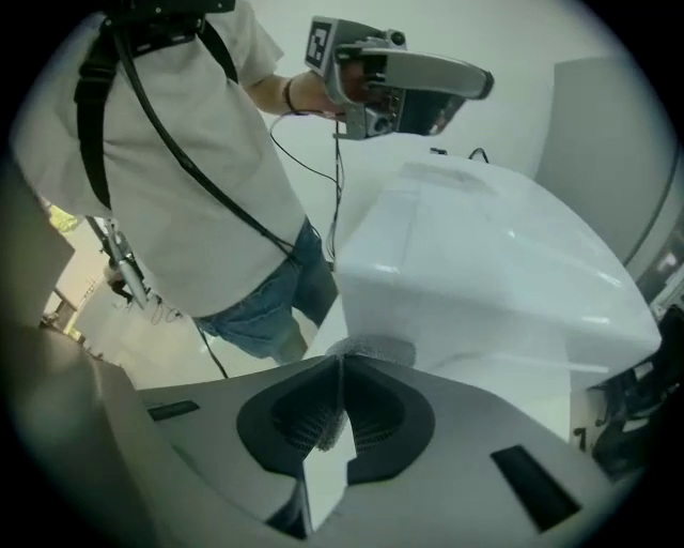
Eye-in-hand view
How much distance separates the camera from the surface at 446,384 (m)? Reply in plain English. In this image, the depth of the surface at 446,384 is roughly 0.072 meters.
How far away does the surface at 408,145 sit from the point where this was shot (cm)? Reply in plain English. The surface at 408,145 has a depth from the camera of 69.7 centimeters.
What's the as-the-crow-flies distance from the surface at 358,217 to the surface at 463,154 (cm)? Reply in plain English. Straight-line distance, the surface at 358,217 to the surface at 463,154: 78.0 centimeters.
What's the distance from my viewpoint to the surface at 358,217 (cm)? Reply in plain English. The camera is separated from the surface at 358,217 by 116.7 centimeters.
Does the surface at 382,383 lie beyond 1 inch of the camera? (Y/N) Y
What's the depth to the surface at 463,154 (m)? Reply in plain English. The range from the camera to the surface at 463,154 is 0.601 meters.
